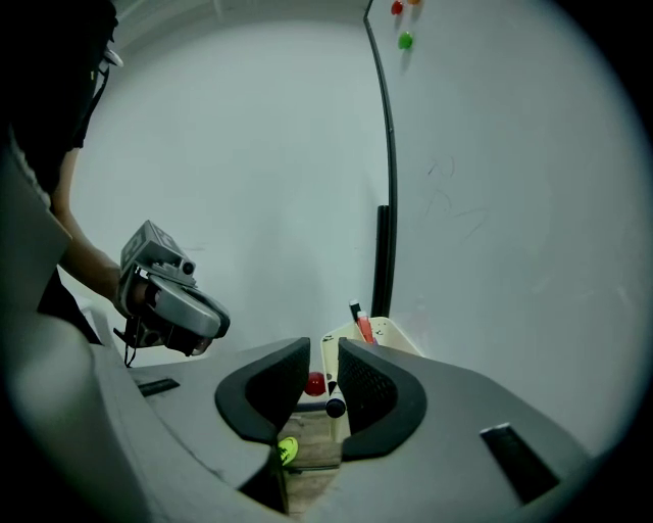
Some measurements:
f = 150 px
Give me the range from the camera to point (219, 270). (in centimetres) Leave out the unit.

59.9

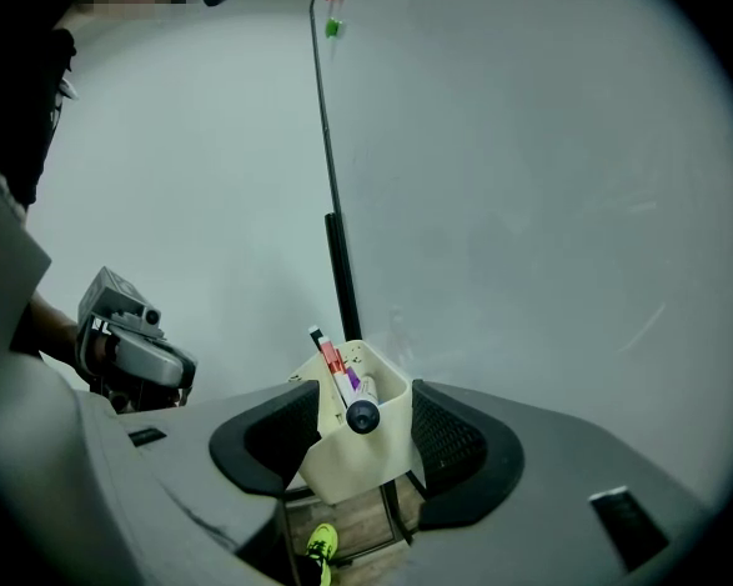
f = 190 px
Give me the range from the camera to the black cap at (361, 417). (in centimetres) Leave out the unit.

8.4

